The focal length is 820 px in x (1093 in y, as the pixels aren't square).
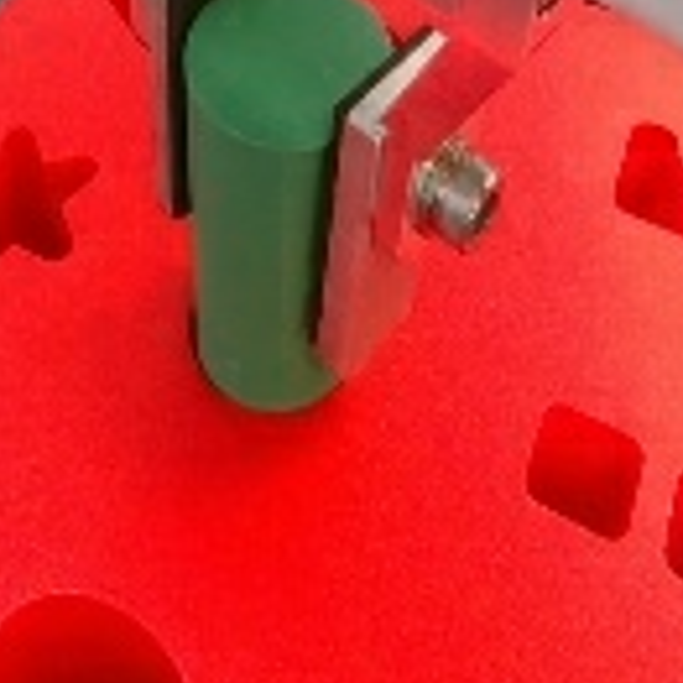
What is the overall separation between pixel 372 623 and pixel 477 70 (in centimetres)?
6.7

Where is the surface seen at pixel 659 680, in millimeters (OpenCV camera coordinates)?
(50, 40, 134)

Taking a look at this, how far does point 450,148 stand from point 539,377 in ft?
0.18

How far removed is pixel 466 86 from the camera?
0.12 meters

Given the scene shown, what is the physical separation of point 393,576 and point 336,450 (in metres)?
0.02

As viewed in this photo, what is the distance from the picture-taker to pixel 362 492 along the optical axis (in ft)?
0.48

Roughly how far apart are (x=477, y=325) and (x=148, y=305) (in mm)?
66

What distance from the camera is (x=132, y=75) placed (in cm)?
20.3

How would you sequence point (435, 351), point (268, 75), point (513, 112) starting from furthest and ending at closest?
point (513, 112), point (435, 351), point (268, 75)

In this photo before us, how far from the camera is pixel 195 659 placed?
0.424 feet

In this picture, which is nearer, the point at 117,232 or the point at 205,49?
the point at 205,49

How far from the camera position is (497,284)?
0.572 feet

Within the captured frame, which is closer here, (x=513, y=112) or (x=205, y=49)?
(x=205, y=49)

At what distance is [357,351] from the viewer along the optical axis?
0.14 metres

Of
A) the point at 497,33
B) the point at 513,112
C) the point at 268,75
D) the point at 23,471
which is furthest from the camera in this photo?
the point at 513,112

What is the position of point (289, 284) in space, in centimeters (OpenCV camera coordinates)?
(-0.9, -0.7, 13.3)

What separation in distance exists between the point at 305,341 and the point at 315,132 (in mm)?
32

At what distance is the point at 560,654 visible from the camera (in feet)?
0.44

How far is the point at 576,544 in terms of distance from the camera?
145 millimetres

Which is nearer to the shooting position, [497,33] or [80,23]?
[497,33]

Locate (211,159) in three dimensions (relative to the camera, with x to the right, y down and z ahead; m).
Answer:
(-0.020, -0.021, 0.124)

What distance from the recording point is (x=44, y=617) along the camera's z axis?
135 mm

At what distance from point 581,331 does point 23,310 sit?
113 millimetres
